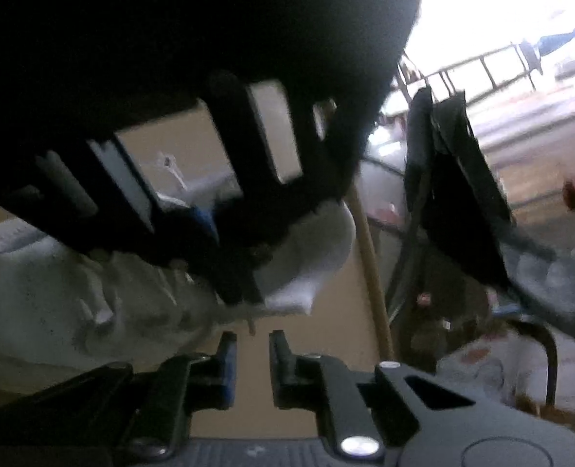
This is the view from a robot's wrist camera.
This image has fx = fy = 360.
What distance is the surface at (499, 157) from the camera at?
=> That's 224.7 cm.
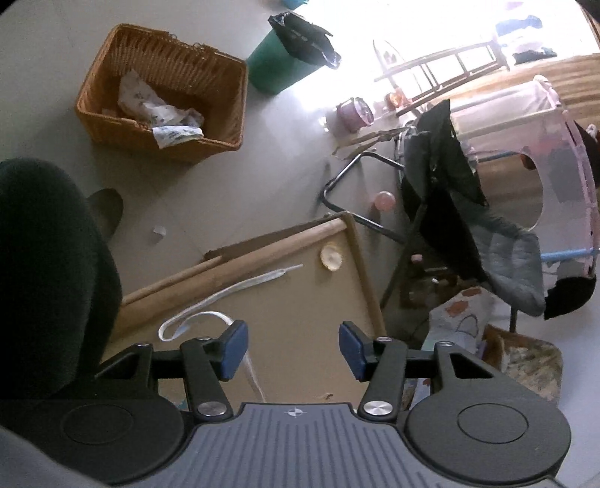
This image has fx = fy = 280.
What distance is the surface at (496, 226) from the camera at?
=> That's 100.8 cm.
